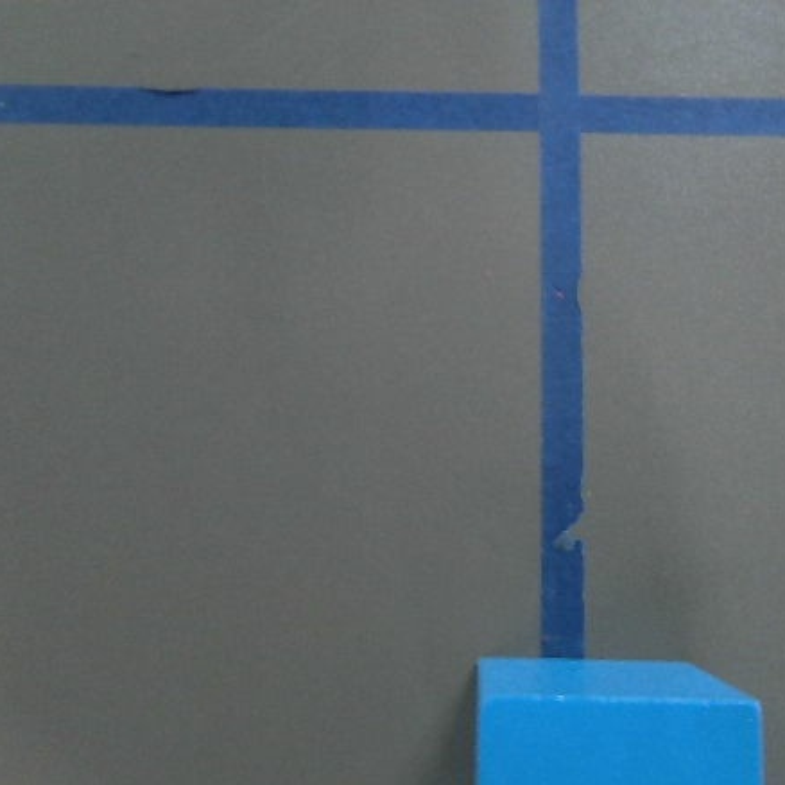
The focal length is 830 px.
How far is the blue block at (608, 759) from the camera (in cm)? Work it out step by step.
Actual size ≈ 4.7 cm
Edges: (479, 759), (760, 759)
Size in pixels = 760 - 479 = 281 px
Depth = focal length × actual size / size in pixels = 830 × 4.7 / 281 = 13.9 cm
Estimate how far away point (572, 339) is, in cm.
19.7
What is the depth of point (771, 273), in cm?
20.0
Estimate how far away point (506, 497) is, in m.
0.192
